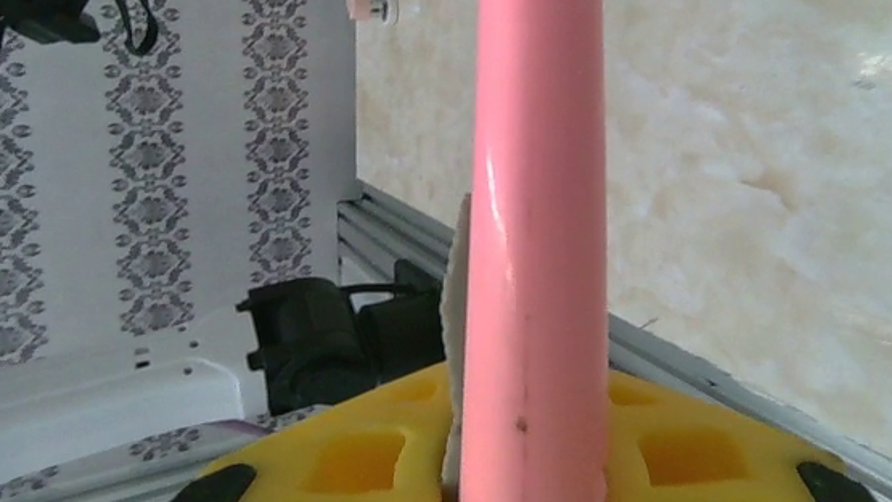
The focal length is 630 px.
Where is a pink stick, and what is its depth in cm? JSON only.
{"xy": [534, 456], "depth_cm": 5.3}
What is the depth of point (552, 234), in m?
0.056
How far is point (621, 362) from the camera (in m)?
0.334
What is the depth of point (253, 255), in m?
0.739
